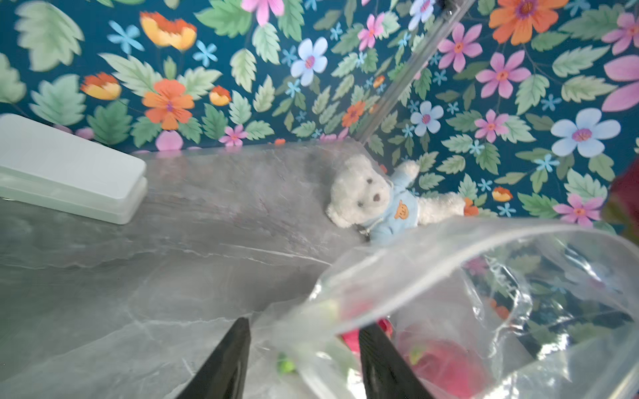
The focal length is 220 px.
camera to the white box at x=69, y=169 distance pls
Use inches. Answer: 9.9
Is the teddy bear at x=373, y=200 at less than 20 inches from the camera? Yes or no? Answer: yes
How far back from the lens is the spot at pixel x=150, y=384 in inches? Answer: 8.9
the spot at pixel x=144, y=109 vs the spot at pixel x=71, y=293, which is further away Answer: spot at pixel x=144, y=109
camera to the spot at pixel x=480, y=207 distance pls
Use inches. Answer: 23.9
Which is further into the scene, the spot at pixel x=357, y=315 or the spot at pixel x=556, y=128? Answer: spot at pixel x=556, y=128
